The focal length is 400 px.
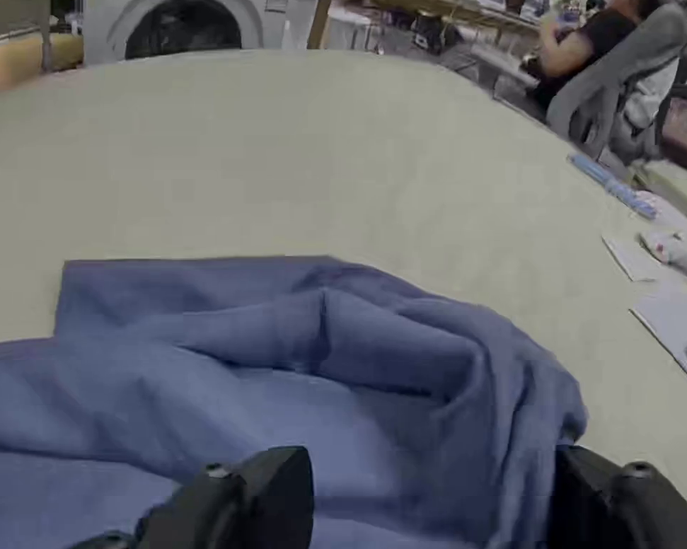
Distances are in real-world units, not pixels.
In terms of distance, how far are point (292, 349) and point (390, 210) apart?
0.222 m

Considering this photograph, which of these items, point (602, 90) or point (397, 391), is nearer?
point (397, 391)

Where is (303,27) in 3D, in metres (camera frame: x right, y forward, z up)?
(-0.154, 1.122, 0.771)

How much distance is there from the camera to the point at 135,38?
2.919 feet

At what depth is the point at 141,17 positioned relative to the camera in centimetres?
85.1

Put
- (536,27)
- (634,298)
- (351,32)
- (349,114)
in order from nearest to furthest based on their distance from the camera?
(634,298) < (349,114) < (536,27) < (351,32)

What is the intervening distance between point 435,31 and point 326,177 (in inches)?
154.05

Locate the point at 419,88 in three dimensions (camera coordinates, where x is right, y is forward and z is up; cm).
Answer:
(14.8, 78.3, 39.4)

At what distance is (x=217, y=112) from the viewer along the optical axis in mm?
526

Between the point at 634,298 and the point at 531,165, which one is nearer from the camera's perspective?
the point at 634,298

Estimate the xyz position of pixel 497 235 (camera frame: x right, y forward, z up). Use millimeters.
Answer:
(167, 416, 43)

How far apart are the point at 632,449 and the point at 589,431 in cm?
4.4

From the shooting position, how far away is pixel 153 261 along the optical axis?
0.286 meters

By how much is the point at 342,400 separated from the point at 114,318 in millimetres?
157

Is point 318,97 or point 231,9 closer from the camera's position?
point 318,97

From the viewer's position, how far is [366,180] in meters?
0.445

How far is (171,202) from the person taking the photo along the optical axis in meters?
0.360

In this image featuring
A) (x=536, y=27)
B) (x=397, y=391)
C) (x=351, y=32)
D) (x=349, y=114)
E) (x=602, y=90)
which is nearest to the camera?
(x=397, y=391)

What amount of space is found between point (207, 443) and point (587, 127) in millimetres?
1258

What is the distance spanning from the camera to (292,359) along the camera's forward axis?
0.767 ft

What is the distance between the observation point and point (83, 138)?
428 mm

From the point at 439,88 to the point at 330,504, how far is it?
2.840 ft

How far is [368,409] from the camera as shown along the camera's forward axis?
22.1 centimetres
